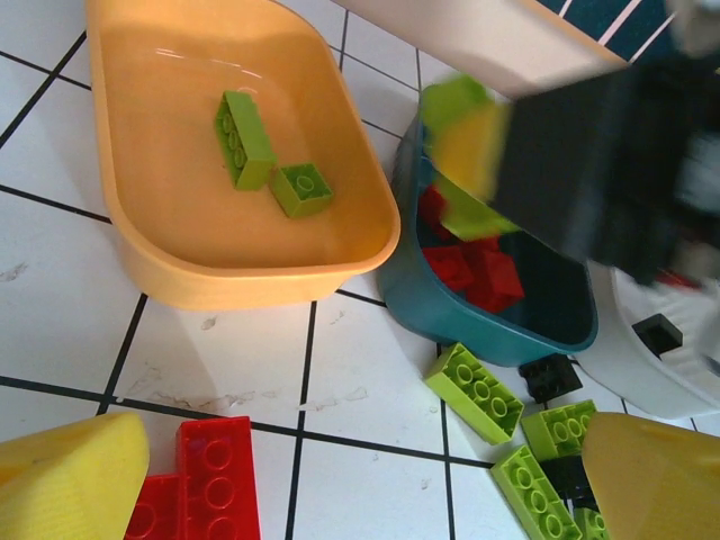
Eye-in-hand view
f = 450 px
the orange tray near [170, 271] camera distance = 19 cm
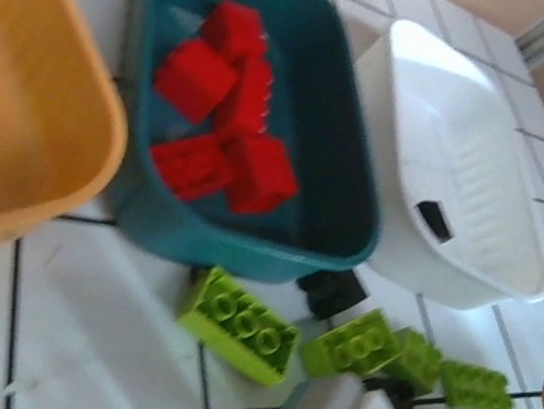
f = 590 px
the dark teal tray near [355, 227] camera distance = 37 cm
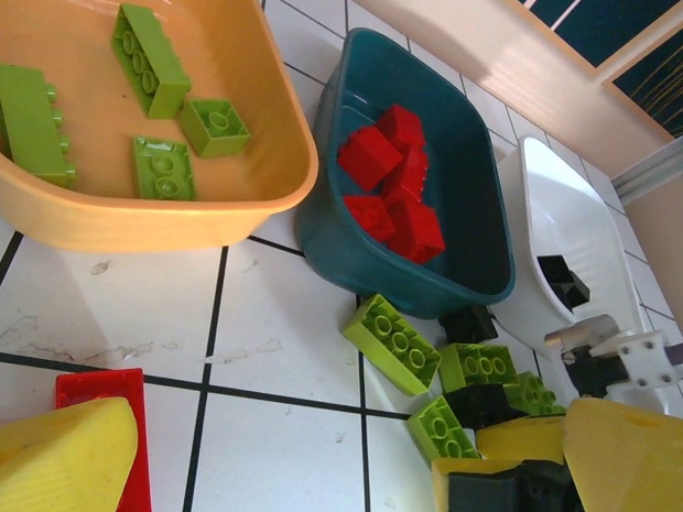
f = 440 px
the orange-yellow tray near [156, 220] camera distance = 19 cm
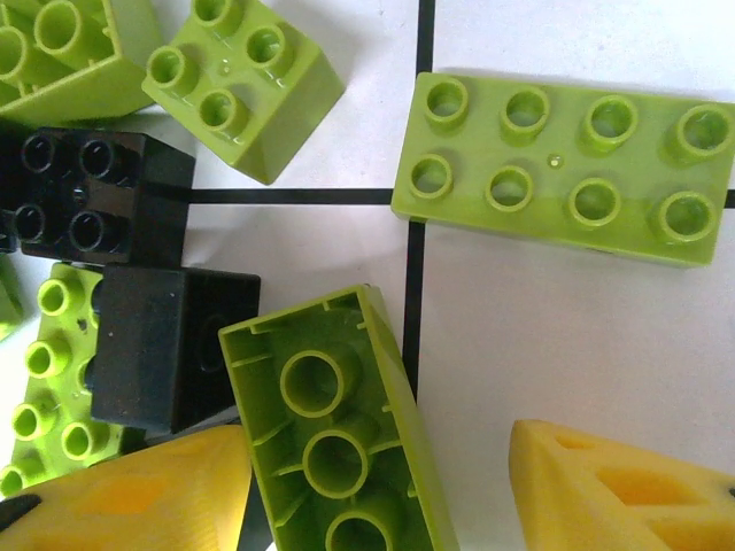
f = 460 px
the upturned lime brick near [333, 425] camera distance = 9 cm
